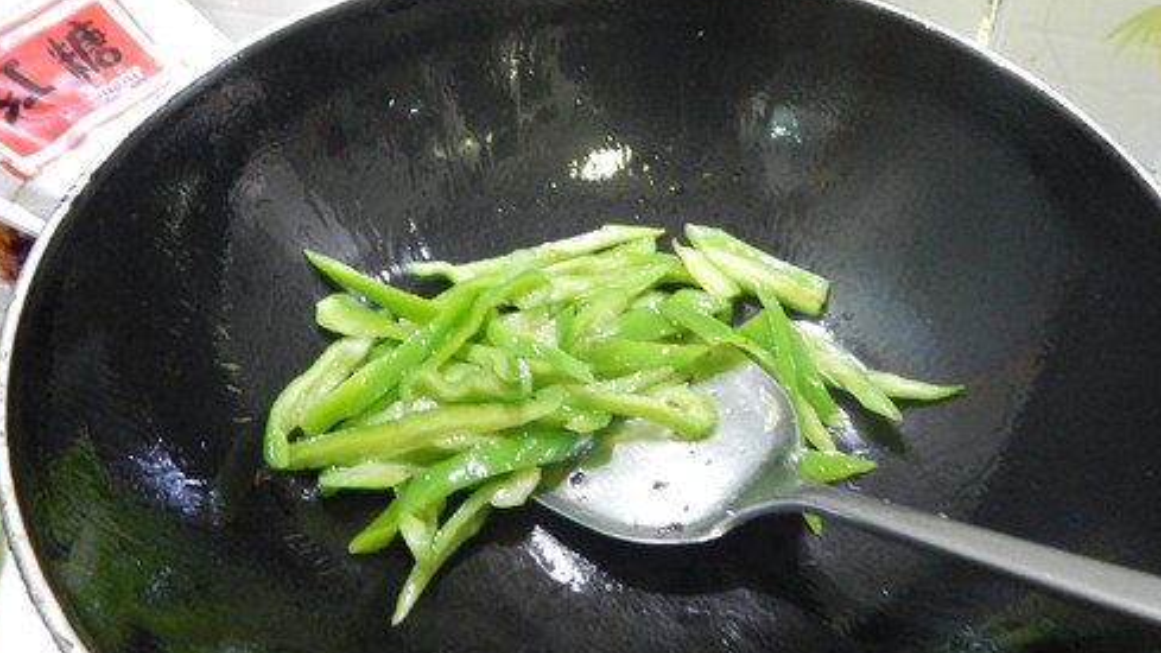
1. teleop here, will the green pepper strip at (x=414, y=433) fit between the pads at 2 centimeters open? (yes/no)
Yes
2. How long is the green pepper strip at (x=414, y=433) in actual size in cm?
Approx. 7.0 centimeters
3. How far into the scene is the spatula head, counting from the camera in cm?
Approx. 33.7 centimeters
